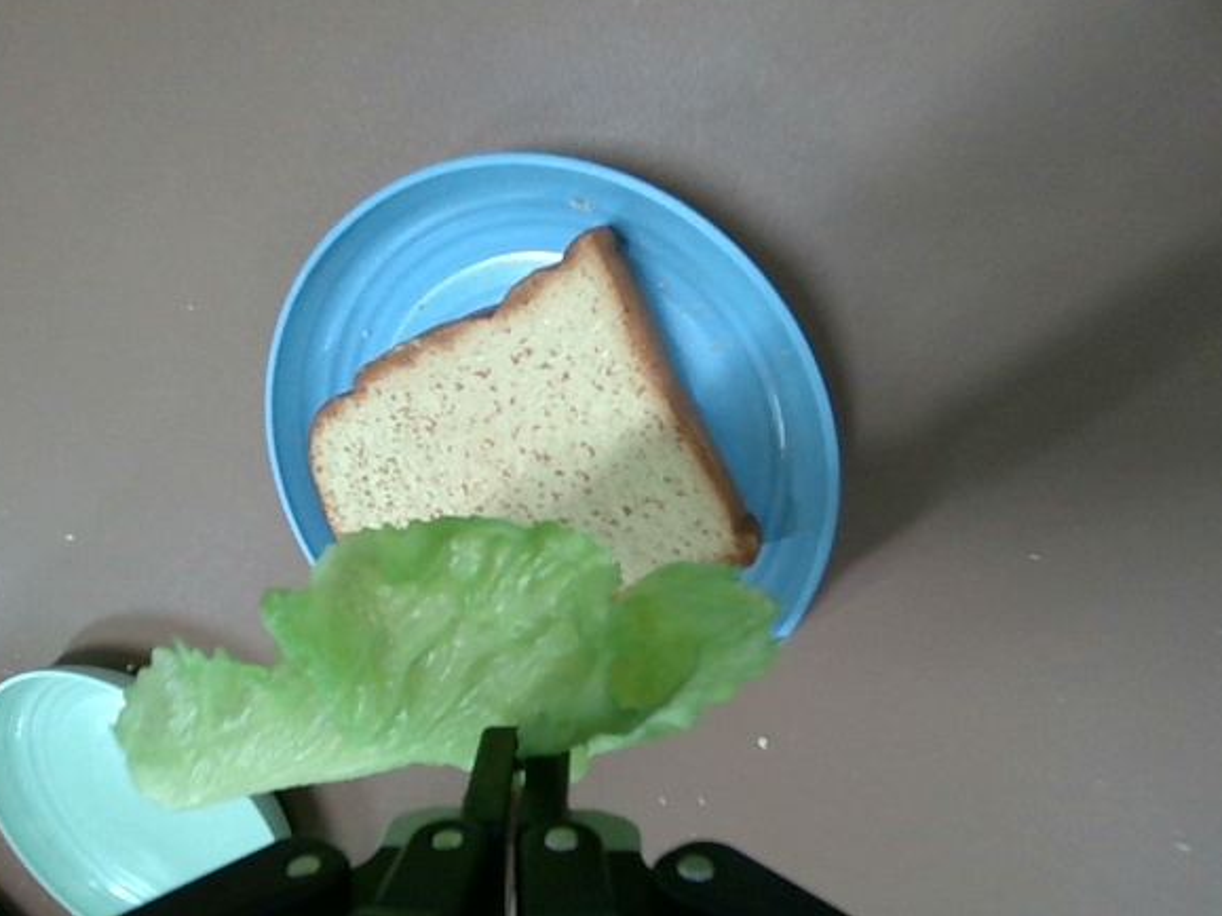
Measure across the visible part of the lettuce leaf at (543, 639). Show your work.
Actual span ≈ 13.3 cm
Edge pixels: (135, 679), (773, 617)
Apparent span = √((773 − 135)² + (679 − 617)²) = 641 px
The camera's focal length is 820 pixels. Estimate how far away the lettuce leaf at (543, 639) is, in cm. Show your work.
Depth = focal length × actual span / apparent span = 820 × 13.3 / 641 = 17.0 cm
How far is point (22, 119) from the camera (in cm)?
31.6
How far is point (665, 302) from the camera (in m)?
0.259
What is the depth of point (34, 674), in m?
0.402
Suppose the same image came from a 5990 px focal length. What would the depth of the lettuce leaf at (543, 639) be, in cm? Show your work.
Depth = focal length × actual span / apparent span = 5990 × 13.3 / 641 = 124.3 cm
